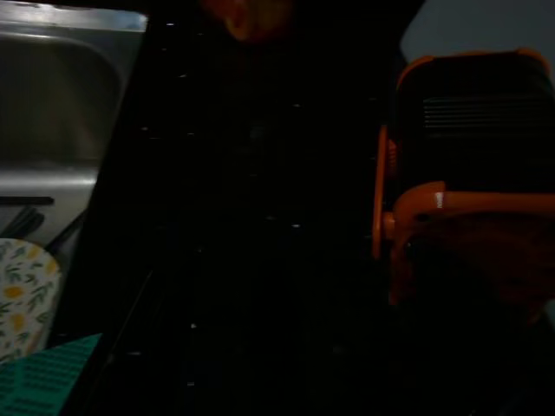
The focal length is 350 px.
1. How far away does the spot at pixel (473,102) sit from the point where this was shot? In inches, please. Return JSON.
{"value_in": 4.8}
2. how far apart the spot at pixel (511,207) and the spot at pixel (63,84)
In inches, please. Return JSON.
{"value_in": 16.0}
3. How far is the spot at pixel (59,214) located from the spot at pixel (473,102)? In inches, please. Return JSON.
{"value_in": 18.2}
